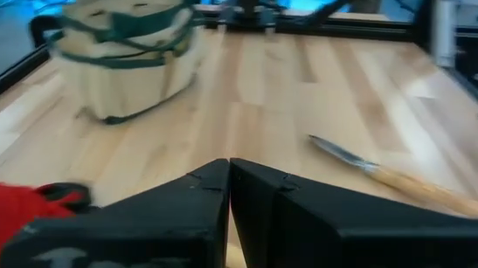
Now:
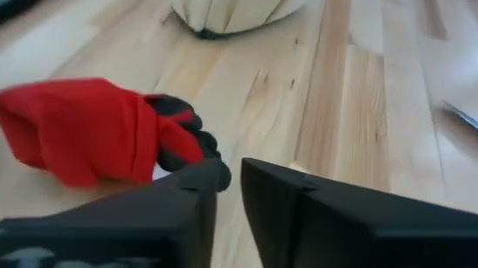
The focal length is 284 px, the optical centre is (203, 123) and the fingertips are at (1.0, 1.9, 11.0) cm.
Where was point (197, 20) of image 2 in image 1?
[100, 111]
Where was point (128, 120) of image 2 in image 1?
[15, 211]
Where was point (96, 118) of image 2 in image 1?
out of view
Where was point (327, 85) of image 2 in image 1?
[215, 140]
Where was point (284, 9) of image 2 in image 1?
[173, 87]
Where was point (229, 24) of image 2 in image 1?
[127, 109]
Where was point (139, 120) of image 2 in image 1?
[25, 210]
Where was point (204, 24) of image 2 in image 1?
[106, 114]
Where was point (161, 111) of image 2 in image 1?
[49, 197]
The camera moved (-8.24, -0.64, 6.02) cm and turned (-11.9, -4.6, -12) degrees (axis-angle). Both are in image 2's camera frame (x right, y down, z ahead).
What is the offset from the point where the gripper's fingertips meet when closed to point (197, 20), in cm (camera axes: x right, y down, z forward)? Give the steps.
Match in image 1: (100, 111)
Lens distortion: small
Corrected for the turn = (100, 111) rotated by (11.9, 4.6, 12) degrees = (133, 33)
Parallax in x = 133 - 197 = -64 px
Pixels from centre = 133 - 203 = -70 px
Depth = (focal length × move right - pixels from centre × move ahead) / parallax = (284 × (-8.24) - (-70) × 6.02) / (-64) = (-2340.16 - (-421.4)) / (-64) = -1918.76 / (-64) = 30.0 cm
Right of the camera = (x - centre x) × depth / focal length = (197 - 203) × 30.0 / 284 = -0.6 cm
Down from the camera = (y - centre y) × depth / focal length = (20 - 123) × 30.0 / 284 = -10.9 cm
Offset = (right, down, depth) - fingertips = (-0.6, -10.9, 30.0) - (1.0, 1.9, 11.0) = (-1.6, -12.8, 19.0) cm
Would closing now pinch that exact spot? no
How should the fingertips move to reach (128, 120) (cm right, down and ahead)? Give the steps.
Match in image 1: (15, 211)
Lens distortion: small
Corrected for the turn = (15, 211) rotated by (11.9, 4.6, 12) degrees = (44, 112)
Parallax in x = 44 - 128 = -84 px
Pixels from centre = 44 - 203 = -159 px
Depth = (focal length × move right - pixels from centre × move ahead) / parallax = (284 × (-8.24) - (-159) × 6.02) / (-84) = (-2340.16 - (-957.18)) / (-84) = -1382.98 / (-84) = 16.5 cm
Right of the camera = (x - centre x) × depth / focal length = (128 - 203) × 16.5 / 284 = -4.4 cm
Down from the camera = (y - centre y) × depth / focal length = (120 - 123) × 16.5 / 284 = -0.2 cm
Offset = (right, down, depth) - fingertips = (-4.4, -0.2, 16.5) - (1.0, 1.9, 11.0) = (-5.4, -2.1, 5.5) cm
Would closing now pinch that exact spot? no
